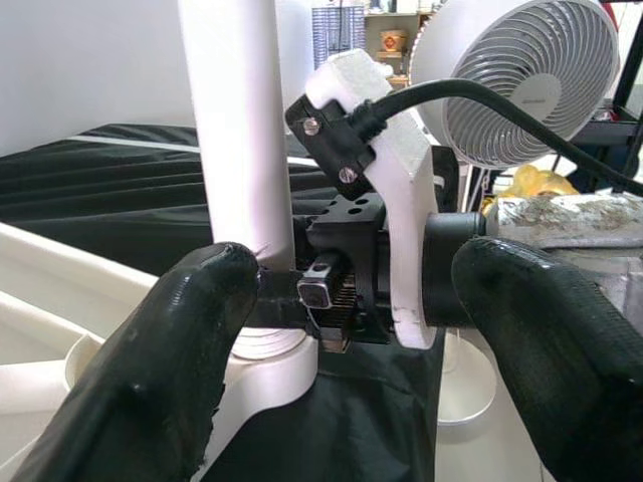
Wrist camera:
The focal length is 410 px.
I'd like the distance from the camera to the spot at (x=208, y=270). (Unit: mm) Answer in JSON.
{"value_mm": 81}

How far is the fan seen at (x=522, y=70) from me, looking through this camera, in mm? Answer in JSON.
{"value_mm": 488}

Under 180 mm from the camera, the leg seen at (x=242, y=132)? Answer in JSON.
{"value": true}

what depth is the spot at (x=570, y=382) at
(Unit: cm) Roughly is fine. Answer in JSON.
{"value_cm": 6}

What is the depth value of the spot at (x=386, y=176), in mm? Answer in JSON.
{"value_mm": 134}

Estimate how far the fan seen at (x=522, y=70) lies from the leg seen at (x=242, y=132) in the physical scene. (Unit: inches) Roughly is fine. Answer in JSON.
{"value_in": 18}

